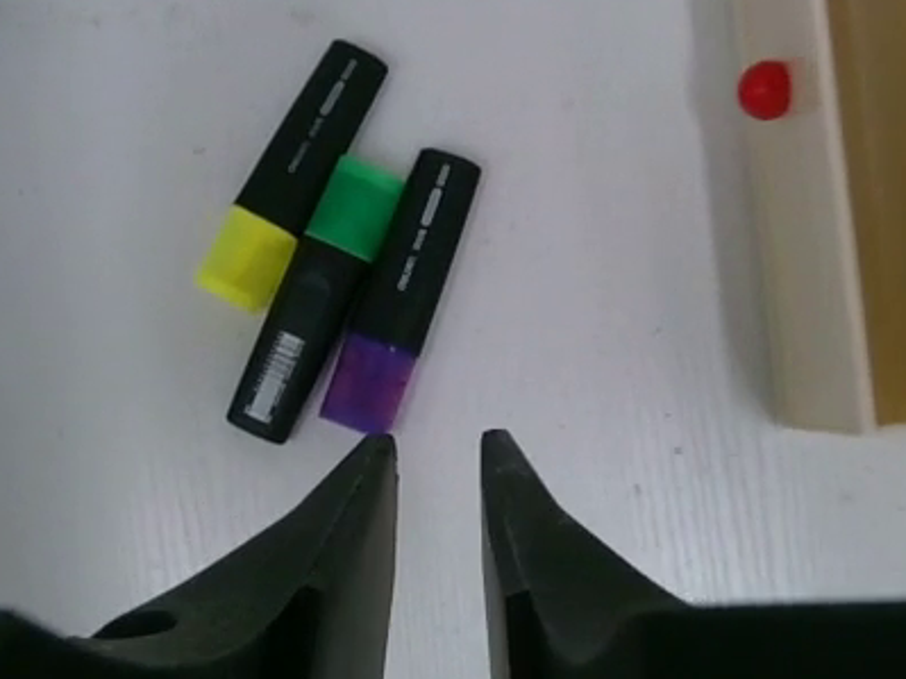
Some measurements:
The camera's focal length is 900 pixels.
Which way, right or left, should the view swing so the shot moves off the red knob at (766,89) and onto the green cap at (353,216)? Left
True or false: from the camera, it is false that the red knob is right of the green cap at (353,216)? False
To drag a selection box from the center of the red knob to the center of the green cap at (353,216) in top-origin pixel coordinates, would the y displacement be positive or negative? Positive
